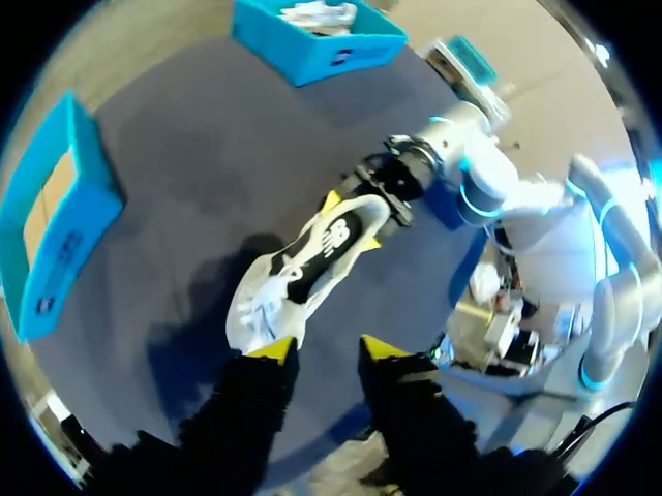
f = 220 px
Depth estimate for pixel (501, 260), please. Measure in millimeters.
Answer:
The depth is 1937 millimeters.
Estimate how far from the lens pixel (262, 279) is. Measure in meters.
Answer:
Around 0.274 meters.
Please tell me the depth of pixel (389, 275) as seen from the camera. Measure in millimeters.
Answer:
Roughly 412 millimeters from the viewpoint.
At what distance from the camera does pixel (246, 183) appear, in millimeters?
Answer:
The camera is 327 millimeters from pixel (246, 183).
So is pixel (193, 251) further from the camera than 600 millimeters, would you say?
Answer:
no
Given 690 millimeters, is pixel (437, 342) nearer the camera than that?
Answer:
no
